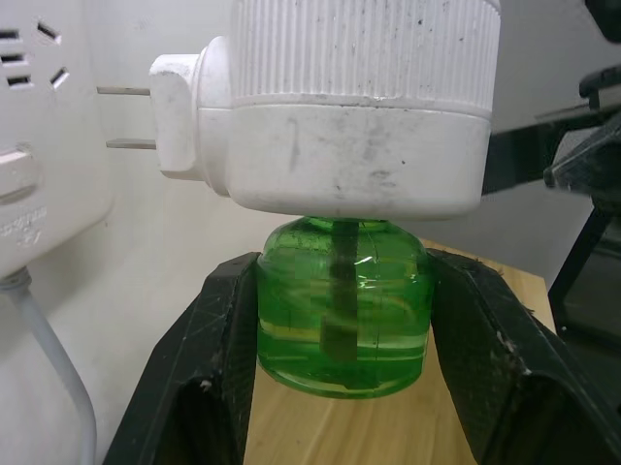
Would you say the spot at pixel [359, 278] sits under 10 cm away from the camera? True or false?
True
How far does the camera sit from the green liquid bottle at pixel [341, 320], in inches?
3.1 in
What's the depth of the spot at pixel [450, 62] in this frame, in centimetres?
6.2 cm
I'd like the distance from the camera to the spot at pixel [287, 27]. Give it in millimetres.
60 mm
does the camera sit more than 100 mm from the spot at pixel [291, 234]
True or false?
False
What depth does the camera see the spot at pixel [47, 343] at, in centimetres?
17.5 cm
